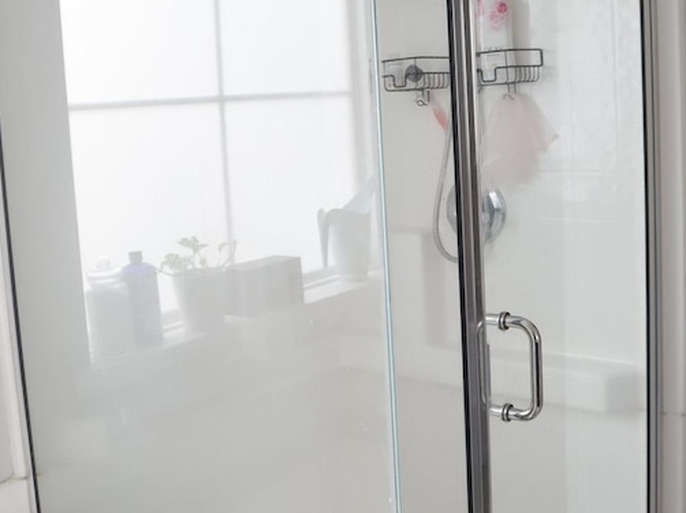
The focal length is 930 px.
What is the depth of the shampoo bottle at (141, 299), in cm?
163.5
